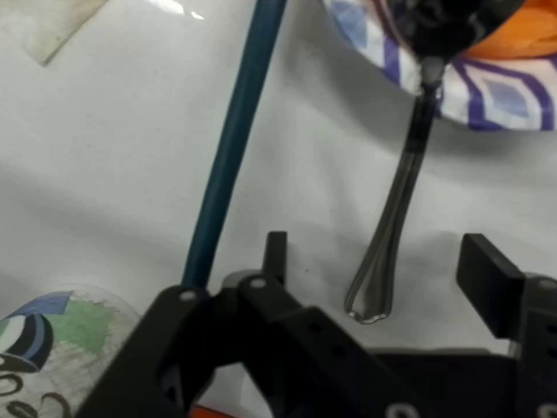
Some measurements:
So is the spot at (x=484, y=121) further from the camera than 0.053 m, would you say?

yes

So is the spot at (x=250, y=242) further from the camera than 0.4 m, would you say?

no

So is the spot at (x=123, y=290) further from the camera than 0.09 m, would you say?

yes

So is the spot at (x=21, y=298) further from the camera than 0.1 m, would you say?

yes

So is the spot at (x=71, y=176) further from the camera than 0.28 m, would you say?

no

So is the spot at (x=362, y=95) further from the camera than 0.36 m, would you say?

no

